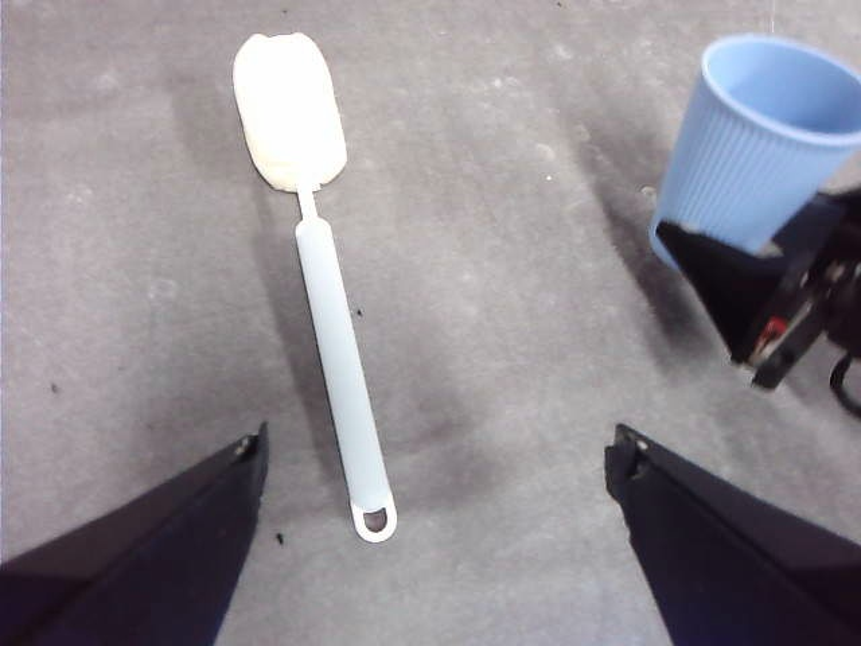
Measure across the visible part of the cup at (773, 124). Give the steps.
Real size ≈ 10.3 cm
Edge pixels: (735, 246), (799, 44)
Size in pixels = √((799 - 735)² + (246 - 44)²) = 212 px
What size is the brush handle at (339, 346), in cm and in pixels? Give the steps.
Real size ≈ 17.3 cm
Edge pixels: (311, 209), (379, 540)
Size in pixels = √((379 - 311)² + (540 - 209)²) = 338 px
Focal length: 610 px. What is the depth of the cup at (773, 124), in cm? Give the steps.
Distance = focal length · real size / size in pixels = 610 · 10.3 / 212 = 29.6 cm
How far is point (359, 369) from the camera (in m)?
0.301
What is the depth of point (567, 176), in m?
0.420
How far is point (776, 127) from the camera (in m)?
0.261
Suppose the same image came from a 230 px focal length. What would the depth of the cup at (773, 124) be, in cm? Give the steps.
Distance = focal length · real size / size in pixels = 230 · 10.3 / 212 = 11.2 cm
